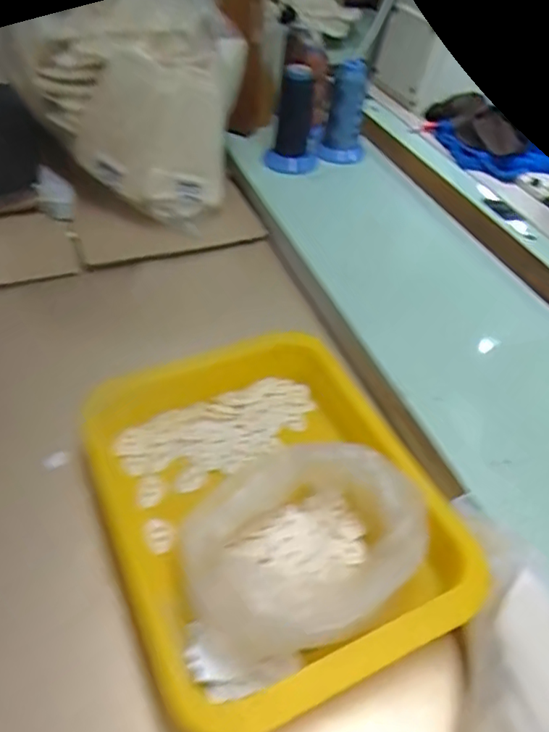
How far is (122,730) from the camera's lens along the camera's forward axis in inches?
18.56

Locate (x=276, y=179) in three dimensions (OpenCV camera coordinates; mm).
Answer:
(2, -219, 658)

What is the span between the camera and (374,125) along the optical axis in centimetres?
74.1

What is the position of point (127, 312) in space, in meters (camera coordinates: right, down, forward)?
(-0.159, -0.058, 0.606)

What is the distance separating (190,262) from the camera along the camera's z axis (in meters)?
0.614

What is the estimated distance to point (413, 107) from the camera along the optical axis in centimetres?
78.8

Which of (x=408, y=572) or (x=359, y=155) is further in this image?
(x=359, y=155)

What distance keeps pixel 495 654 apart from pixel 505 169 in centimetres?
56.3

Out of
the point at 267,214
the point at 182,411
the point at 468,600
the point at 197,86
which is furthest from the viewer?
the point at 267,214

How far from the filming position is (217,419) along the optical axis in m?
0.441

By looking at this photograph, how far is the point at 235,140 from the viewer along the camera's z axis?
700 millimetres

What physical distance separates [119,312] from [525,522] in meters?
0.437

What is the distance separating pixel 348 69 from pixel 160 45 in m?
0.228

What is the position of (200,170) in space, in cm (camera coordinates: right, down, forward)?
(-8.4, -22.0, 63.0)

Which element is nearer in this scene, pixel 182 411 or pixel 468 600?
pixel 468 600

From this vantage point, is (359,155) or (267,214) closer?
(267,214)

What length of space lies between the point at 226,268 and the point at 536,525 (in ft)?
1.333

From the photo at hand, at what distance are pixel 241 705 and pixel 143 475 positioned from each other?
6.94 inches

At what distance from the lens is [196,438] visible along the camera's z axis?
42.9cm

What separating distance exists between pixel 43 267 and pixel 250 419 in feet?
1.272

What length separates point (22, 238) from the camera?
619 millimetres

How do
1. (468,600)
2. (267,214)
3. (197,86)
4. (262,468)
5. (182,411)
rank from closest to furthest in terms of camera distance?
(468,600) → (262,468) → (182,411) → (197,86) → (267,214)

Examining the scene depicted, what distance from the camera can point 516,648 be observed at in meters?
0.293
